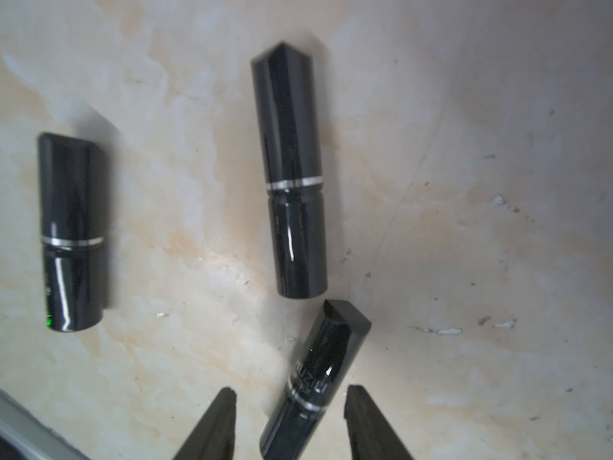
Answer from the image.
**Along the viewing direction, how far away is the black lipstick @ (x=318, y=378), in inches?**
About 4.0 in

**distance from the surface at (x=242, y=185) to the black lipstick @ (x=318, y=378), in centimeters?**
About 7.9 cm

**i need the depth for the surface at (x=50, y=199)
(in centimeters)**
About 9.3 cm

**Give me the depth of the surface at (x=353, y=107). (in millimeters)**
About 97 mm

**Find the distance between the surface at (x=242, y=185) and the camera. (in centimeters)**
About 10.4 cm

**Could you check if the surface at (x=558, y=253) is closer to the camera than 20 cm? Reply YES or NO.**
YES

